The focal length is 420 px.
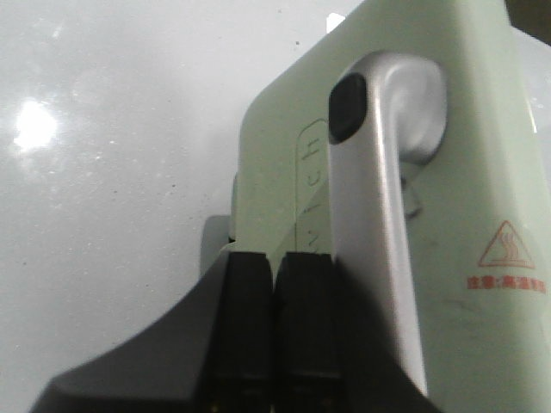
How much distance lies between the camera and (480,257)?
0.111 m

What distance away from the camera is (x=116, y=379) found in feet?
0.205

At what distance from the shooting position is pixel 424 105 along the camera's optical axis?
0.125 m

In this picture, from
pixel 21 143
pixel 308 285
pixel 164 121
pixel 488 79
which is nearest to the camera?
pixel 308 285

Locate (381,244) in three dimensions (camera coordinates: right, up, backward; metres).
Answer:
(0.025, -0.014, -0.100)

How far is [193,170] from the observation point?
0.354 metres

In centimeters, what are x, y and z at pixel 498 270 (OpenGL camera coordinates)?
(5.5, -2.1, -10.6)

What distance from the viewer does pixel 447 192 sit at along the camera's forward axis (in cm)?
12.2

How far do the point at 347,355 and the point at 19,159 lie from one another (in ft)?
0.959

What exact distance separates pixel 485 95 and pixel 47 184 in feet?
0.922

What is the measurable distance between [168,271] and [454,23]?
0.257 metres

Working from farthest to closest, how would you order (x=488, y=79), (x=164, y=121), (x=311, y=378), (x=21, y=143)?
(x=164, y=121) → (x=21, y=143) → (x=488, y=79) → (x=311, y=378)

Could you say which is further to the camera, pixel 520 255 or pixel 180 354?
pixel 520 255

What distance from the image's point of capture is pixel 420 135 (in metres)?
0.125

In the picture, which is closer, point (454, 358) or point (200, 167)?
point (454, 358)

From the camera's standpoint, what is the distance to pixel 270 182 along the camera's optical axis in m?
0.203

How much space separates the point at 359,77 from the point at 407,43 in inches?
1.70

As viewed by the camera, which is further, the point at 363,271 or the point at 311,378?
the point at 363,271

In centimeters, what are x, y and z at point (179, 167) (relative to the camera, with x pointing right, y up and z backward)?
(-8.0, 1.7, -34.9)

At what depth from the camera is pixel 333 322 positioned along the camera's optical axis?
8.5 cm

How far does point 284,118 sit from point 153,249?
0.552 ft

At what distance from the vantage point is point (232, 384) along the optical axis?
7.1 centimetres

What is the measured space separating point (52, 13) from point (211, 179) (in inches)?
7.11
